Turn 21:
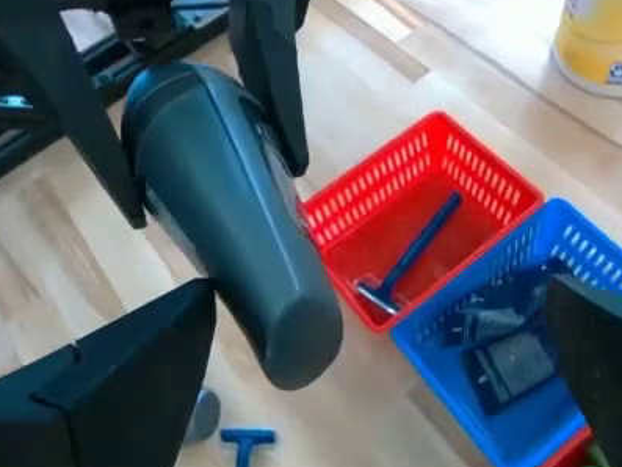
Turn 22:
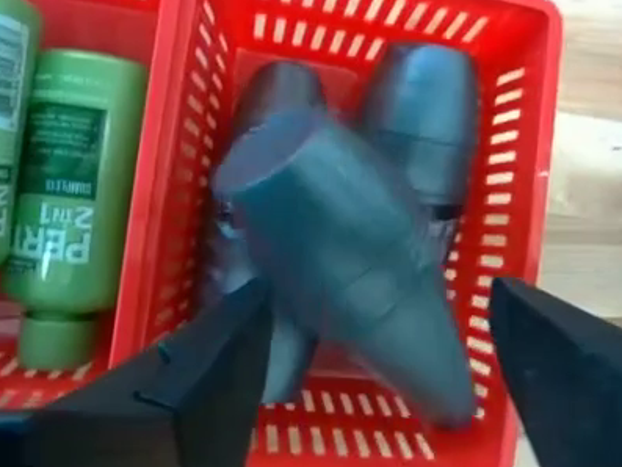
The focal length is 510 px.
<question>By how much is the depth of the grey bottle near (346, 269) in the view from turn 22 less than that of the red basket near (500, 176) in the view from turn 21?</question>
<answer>25.7 cm</answer>
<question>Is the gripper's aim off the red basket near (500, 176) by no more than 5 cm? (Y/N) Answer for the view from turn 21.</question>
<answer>N</answer>
